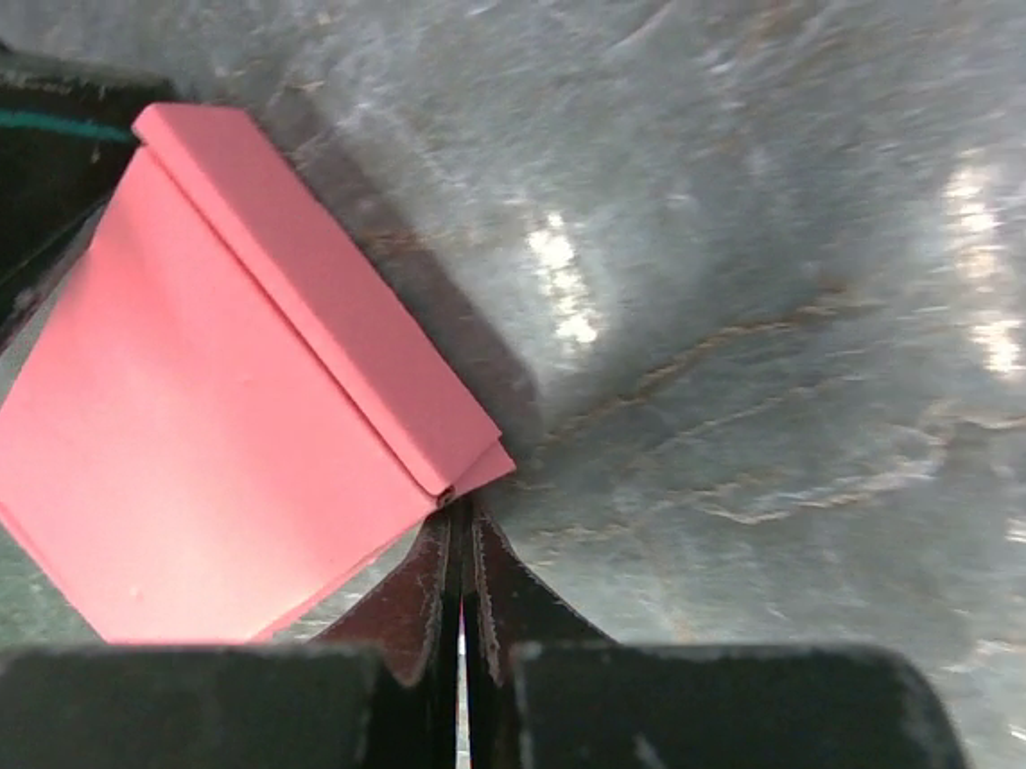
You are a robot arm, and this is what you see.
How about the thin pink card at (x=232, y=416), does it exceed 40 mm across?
Yes

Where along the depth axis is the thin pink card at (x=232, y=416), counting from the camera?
13 cm

